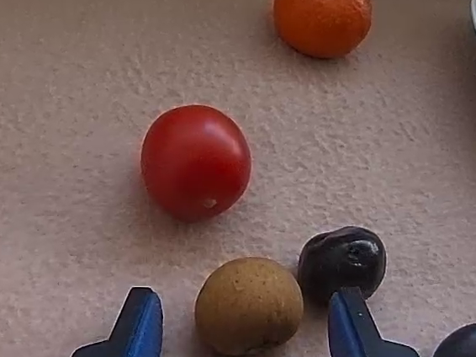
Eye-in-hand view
Operator: Looking at a see-through print of this image from the printed side, is the red tomato @ (195, 161) to the right or left of the mandarin @ (321, 11)?
Robot: left
Operator: Interpolating halfway from the mandarin @ (321, 11) toward the red tomato @ (195, 161), is the new point to the left or right of where you started?
Robot: left
Operator: When painting this scene from back to front, would the mandarin @ (321, 11) be painted after the small brown fruit @ (248, 306)?
Robot: no
Operator: If y grows downward from the top of the photo, does the small brown fruit @ (248, 306) have a bigger y than the red tomato @ (195, 161)?
Robot: yes
Operator: If the mandarin @ (321, 11) gets picked up only if it is not closer to the camera than the small brown fruit @ (248, 306), does the mandarin @ (321, 11) get picked up?
Robot: yes
